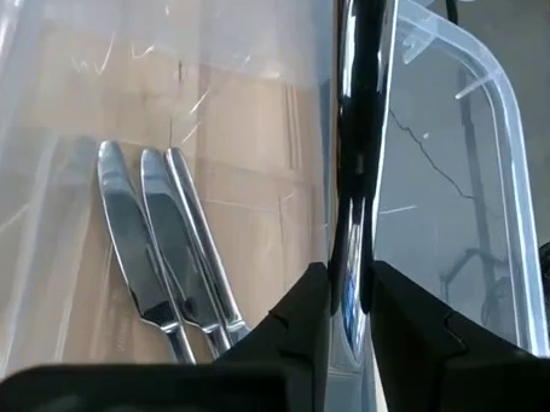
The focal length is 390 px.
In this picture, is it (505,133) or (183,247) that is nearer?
(505,133)

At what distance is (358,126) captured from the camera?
0.087 meters

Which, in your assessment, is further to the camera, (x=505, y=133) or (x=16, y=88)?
(x=16, y=88)

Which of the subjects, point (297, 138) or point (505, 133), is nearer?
point (505, 133)

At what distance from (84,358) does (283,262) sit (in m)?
0.124

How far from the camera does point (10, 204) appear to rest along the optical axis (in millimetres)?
210

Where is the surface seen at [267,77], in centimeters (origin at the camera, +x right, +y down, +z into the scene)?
(-0.5, -9.6, 29.8)

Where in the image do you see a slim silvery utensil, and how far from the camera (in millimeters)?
(352,135), 88 millimeters

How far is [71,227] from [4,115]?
0.223ft

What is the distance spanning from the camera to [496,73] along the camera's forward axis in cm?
17.3

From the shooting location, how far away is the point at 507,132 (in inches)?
6.65

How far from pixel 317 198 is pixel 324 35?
14.8 cm

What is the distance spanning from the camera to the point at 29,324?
200 millimetres

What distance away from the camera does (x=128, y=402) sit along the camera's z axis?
0.038 metres

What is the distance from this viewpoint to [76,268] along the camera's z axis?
0.215m

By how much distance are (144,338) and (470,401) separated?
0.660 feet

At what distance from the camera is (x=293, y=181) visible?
0.931ft

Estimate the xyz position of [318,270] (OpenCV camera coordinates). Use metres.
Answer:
(0.011, 0.016, 0.100)
